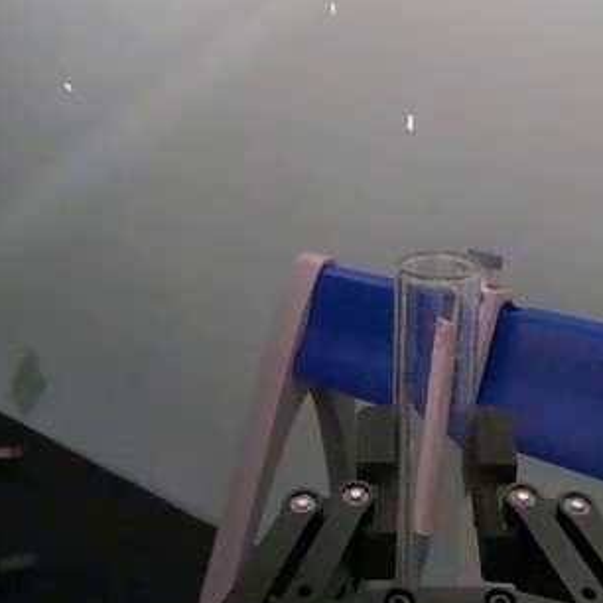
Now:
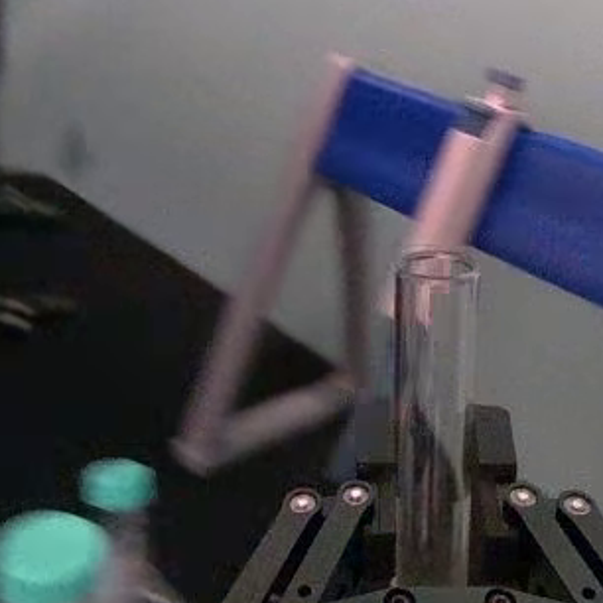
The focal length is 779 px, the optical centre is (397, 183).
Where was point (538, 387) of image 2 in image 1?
hidden
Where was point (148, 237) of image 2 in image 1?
[114, 467]
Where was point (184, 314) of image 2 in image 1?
[159, 552]
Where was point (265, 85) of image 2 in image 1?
[229, 290]
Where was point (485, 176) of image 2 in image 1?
[477, 361]
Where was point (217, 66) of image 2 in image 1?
[178, 276]
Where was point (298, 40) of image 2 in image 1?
[260, 241]
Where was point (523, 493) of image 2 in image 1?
on the gripper
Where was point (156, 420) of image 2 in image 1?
out of view
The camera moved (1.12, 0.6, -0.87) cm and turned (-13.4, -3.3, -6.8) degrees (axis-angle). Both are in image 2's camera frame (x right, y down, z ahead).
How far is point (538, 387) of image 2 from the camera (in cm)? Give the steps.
Match in image 1: hidden, so can't triangulate
Depth by eye ≈ 53.9 cm
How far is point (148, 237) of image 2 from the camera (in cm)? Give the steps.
Match in image 1: (114, 467)
Lens distortion: small
Without the rotation = (114, 467) rotated by (13.4, 3.3, 6.8) degrees = (157, 241)
Disparity in x = 157 - 148 = 9 px, too small to triangulate
Depth by eye ≈ 81.7 cm
